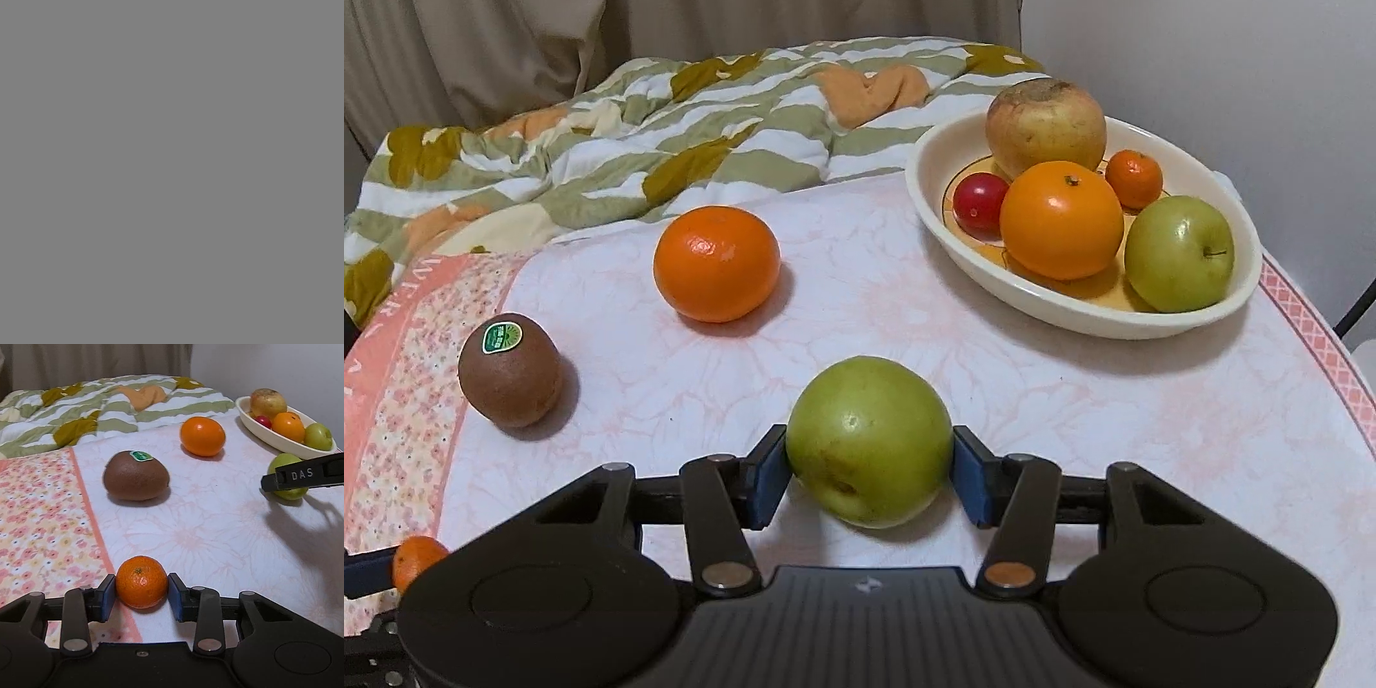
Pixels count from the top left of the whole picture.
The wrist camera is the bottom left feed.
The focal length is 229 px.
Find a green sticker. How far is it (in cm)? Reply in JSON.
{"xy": [141, 456], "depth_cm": 20.4}
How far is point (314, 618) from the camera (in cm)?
14.2
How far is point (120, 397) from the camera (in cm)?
73.1
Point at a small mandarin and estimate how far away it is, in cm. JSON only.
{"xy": [141, 581], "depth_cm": 13.5}
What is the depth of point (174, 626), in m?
0.149
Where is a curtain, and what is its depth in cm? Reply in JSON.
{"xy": [36, 348], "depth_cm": 85.4}
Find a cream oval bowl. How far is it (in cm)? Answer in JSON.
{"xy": [258, 430], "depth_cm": 28.4}
